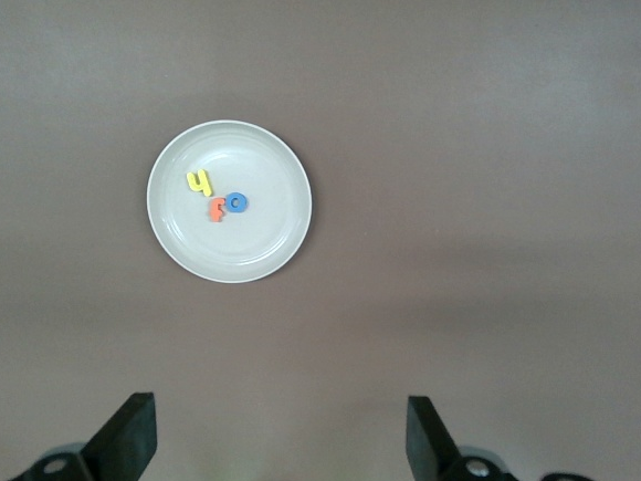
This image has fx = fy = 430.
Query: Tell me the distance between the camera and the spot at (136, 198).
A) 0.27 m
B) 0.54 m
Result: B
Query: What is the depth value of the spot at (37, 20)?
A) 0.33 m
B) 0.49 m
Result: B
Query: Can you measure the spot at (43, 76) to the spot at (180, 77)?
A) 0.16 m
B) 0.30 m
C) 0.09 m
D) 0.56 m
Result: A
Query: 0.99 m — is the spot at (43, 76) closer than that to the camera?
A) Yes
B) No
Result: A
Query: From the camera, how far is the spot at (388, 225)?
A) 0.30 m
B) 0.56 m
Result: B
